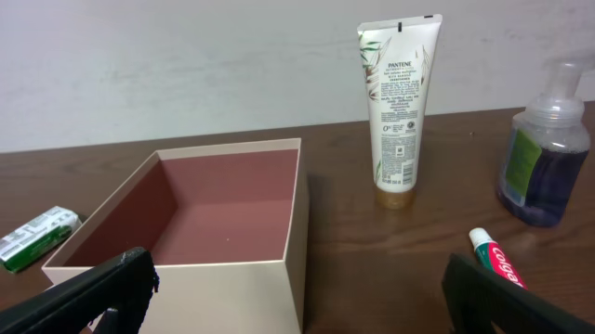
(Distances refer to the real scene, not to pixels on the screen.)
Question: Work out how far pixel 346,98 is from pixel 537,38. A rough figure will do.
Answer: 34 cm

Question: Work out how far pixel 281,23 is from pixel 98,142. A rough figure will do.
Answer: 50 cm

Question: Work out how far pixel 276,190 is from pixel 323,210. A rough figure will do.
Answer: 7 cm

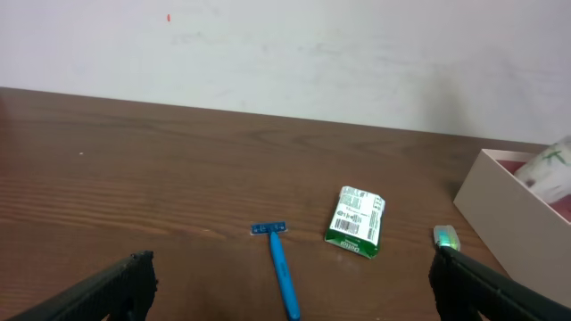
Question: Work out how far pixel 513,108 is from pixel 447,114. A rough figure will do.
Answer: 14 cm

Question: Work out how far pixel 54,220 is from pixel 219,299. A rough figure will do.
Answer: 21 cm

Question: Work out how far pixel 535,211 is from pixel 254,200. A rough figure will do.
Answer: 31 cm

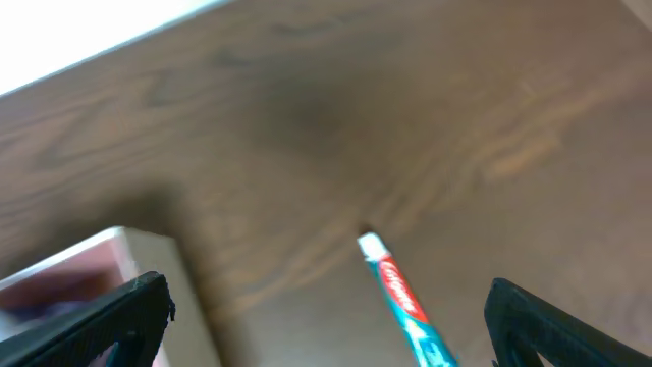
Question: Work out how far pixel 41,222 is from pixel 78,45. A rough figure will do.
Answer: 20 cm

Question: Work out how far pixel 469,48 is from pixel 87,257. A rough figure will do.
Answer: 44 cm

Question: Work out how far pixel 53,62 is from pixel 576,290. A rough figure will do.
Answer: 61 cm

